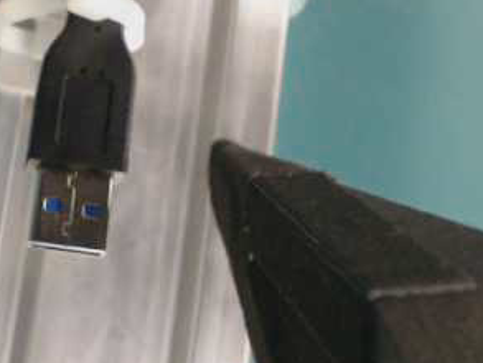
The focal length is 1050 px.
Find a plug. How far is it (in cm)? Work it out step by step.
Pixel: (81, 111)
Endpoints: (65, 249), (95, 21)
Apparent size = sqrt((95 - 65)**2 + (249 - 21)**2) = 230 px
Actual size ~ 3.5 cm
Distance = focal length * actual size / apparent size = 1050 * 3.5 / 230 = 16.0 cm
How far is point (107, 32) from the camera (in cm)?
16.1
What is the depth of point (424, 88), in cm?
23.5
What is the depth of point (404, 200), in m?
0.230
